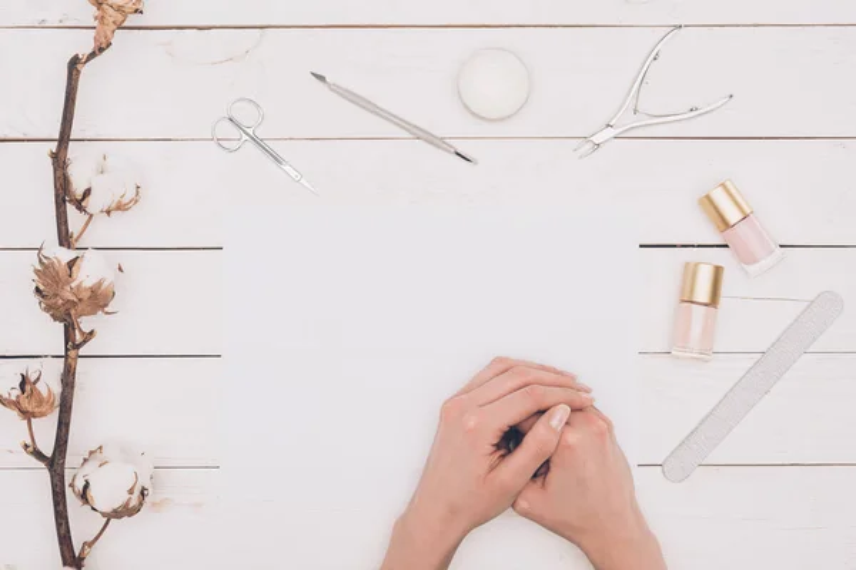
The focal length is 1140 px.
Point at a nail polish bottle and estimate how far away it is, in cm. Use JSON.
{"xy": [741, 228], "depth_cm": 77.0}
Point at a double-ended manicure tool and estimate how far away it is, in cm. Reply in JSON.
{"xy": [393, 118], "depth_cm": 77.4}
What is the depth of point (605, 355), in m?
0.792
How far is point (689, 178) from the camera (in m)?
0.788
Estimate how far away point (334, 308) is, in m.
0.793
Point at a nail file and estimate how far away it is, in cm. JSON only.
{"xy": [753, 385], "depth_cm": 79.1}
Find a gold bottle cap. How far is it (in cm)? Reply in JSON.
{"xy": [725, 205], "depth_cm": 76.7}
